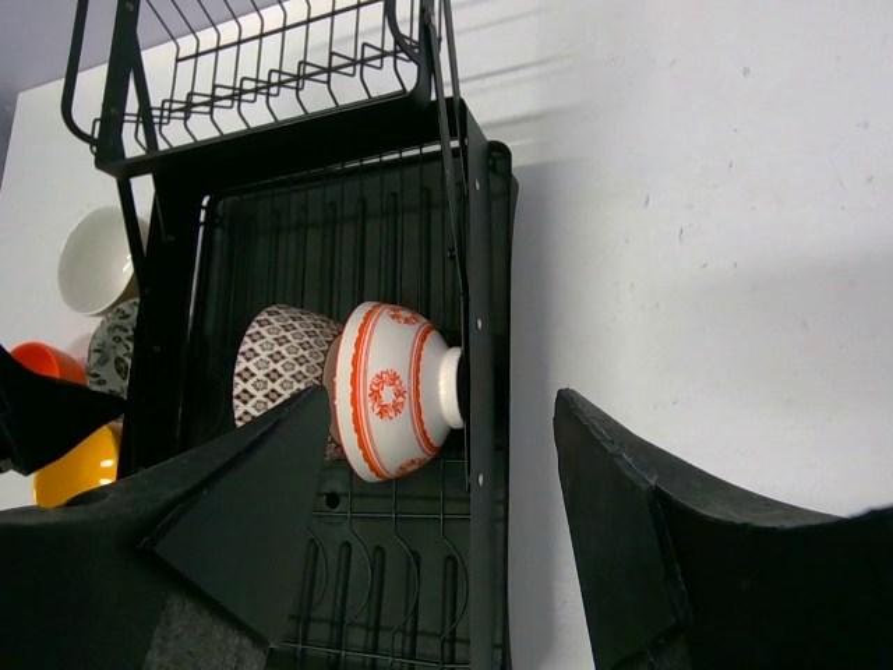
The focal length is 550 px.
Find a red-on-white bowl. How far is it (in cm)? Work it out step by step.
Position in the image: (395, 394)
Endpoints: (393, 306), (400, 475)
Span in pixels = √((400 − 393)² + (475 − 306)²) = 169 px
Physical span ≈ 10.0 cm
Distance from the camera = focal length × physical span ÷ span in pixels = 550 × 10.0 ÷ 169 = 32.5 cm
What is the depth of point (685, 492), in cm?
7.7
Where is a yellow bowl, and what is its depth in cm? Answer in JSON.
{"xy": [88, 466], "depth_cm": 52.6}
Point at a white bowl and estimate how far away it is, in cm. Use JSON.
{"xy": [98, 279], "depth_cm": 57.3}
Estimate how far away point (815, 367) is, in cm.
35.2
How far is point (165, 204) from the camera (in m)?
0.458
